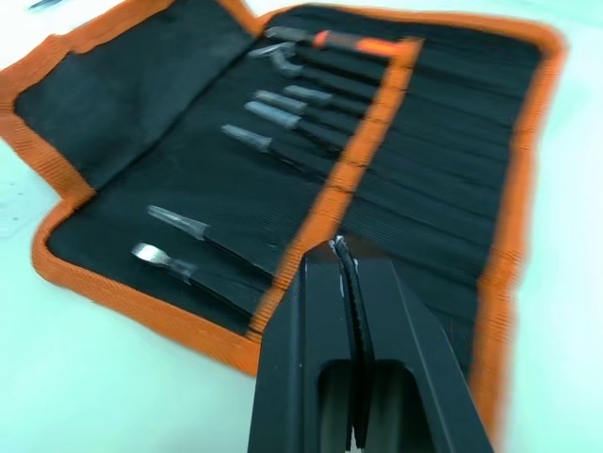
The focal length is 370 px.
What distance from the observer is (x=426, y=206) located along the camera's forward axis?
0.130 m

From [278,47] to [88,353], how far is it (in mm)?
157

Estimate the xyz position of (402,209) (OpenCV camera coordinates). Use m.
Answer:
(0.034, -0.005, 0.129)

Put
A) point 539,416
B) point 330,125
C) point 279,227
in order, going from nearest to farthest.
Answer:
point 539,416
point 279,227
point 330,125

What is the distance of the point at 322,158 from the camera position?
144 mm

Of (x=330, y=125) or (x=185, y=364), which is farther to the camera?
(x=330, y=125)

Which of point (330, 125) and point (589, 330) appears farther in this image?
point (330, 125)

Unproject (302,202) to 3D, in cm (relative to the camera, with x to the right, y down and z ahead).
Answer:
(0.0, -0.8, 13.1)

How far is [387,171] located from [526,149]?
2.23 inches

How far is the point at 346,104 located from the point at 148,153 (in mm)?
84

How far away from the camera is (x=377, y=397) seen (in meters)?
0.060

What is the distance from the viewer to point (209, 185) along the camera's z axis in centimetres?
13.7

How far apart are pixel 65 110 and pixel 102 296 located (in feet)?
0.253

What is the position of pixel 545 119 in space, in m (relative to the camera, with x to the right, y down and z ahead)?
(0.101, -0.044, 0.156)

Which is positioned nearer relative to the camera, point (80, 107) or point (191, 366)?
point (191, 366)

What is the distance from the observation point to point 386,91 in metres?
0.164

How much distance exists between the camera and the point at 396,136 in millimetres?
150

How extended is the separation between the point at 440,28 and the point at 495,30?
0.084 feet

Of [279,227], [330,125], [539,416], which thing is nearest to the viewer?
[539,416]

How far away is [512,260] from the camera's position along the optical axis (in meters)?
0.118

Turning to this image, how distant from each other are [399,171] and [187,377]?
0.322ft

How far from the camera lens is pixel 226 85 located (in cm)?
17.1

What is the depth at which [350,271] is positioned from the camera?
7.3cm
